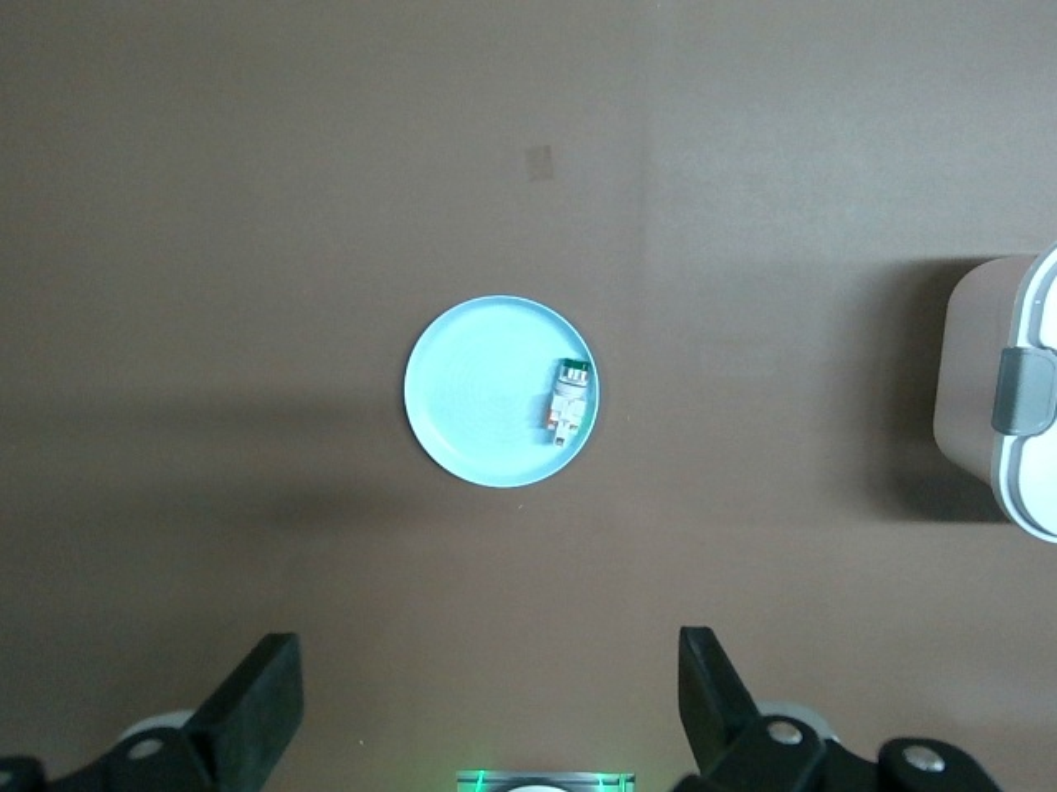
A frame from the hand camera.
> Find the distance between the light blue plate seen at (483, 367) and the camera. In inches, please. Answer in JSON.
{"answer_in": 24.3}
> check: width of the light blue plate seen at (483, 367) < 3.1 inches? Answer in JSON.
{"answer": false}
